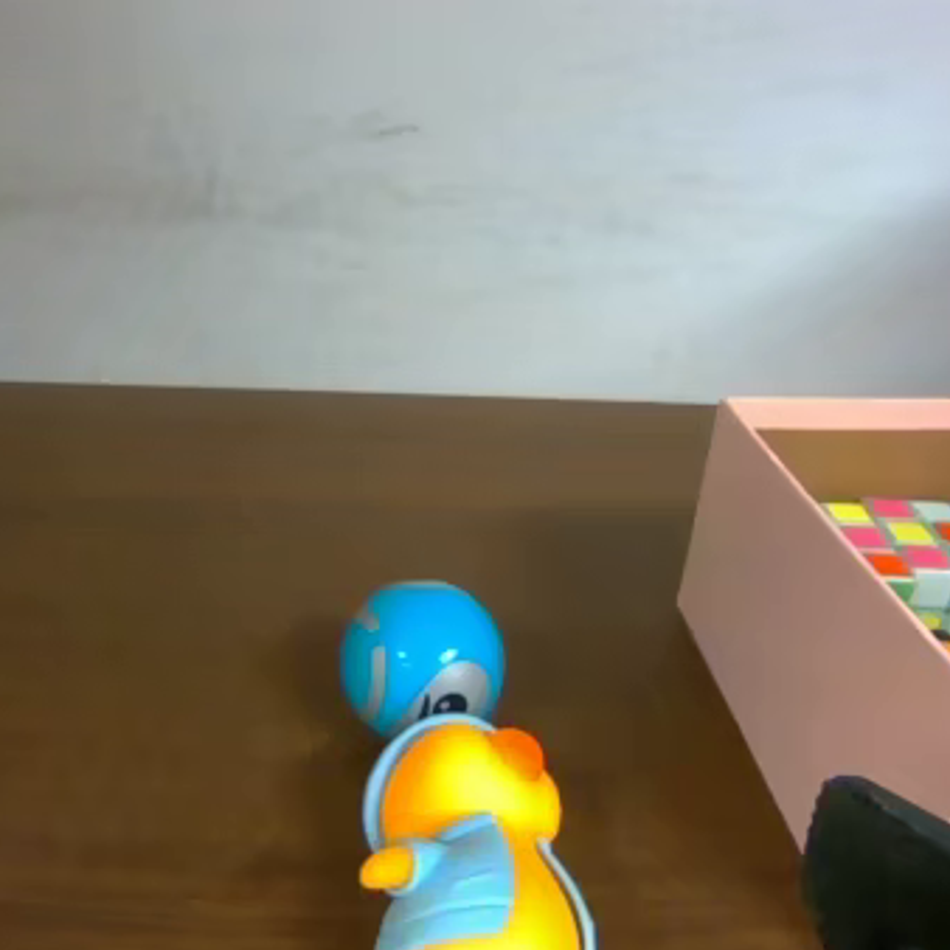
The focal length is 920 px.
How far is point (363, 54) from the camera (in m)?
0.533
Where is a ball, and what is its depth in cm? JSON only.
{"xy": [420, 645], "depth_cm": 31.4}
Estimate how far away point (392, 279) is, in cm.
59.8
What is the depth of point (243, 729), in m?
0.352
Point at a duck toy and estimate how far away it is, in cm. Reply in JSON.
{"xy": [487, 940], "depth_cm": 22.2}
